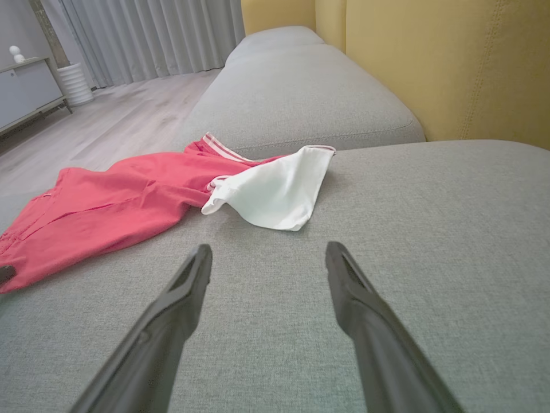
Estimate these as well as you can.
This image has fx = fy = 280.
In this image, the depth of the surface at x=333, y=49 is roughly 123.4 centimetres.
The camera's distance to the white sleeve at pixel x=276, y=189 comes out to 28.2 centimetres.
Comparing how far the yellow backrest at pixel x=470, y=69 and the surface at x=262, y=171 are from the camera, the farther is the yellow backrest at pixel x=470, y=69.
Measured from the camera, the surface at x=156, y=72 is 346.8 centimetres away.
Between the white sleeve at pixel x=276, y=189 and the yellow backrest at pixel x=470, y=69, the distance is 43.7 centimetres.
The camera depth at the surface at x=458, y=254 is 22.3 centimetres.
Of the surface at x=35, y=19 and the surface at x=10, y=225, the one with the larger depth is the surface at x=35, y=19.
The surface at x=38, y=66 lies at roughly 229.4 centimetres from the camera.
